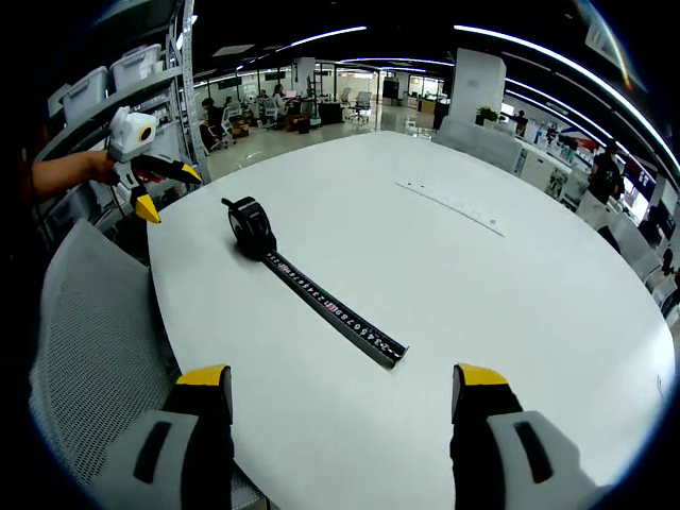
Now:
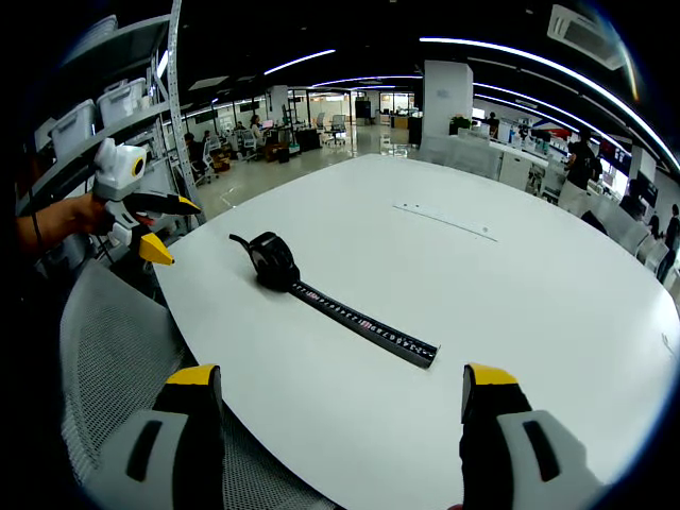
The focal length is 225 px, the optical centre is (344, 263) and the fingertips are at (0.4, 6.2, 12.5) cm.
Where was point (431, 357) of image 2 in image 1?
[396, 357]
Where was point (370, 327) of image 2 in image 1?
[335, 311]
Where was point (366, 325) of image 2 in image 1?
[331, 308]
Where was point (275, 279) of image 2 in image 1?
[250, 247]
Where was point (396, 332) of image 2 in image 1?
[363, 321]
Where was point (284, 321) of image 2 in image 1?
[251, 291]
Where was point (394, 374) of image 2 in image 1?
[352, 369]
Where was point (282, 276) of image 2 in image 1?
[257, 244]
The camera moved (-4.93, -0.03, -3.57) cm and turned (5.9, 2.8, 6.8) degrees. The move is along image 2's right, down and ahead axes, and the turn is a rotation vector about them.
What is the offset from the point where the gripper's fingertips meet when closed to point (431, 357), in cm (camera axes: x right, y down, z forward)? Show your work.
In image 1: (396, 357)
Lens distortion: too large to triangulate
Depth by eye ≈ 24.7 cm
Right of the camera ≈ 10.7 cm
Down from the camera ≈ 11.7 cm
From the fingertips = (right, down, depth) - fingertips = (10.7, 11.7, 24.7) - (0.4, 6.2, 12.5) = (10.3, 5.5, 12.2) cm
Between the fingers? no
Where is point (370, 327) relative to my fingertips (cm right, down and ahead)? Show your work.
In image 1: (335, 311)
Lens distortion: small
Without the rotation = (335, 311) rotated by (-5.9, -2.8, -6.8) degrees = (331, 337)
Parallax in x = 331 - 370 = -39 px
Pixels from centre = 331 - 344 = -13 px
Depth = (focal length · move right - pixels from centre · move ahead) / parallax = (225 · (-4.93) - (-13) · (-3.57)) / (-39) = (-1109.25 - 46.41) / (-39) = -1155.66 / (-39) = 29.6 cm
Right of the camera ≈ 3.5 cm
Down from the camera ≈ 8.8 cm
From the fingertips = (right, down, depth) - fingertips = (3.5, 8.8, 29.6) - (0.4, 6.2, 12.5) = (3.1, 2.6, 17.1) cm
Between the fingers? no
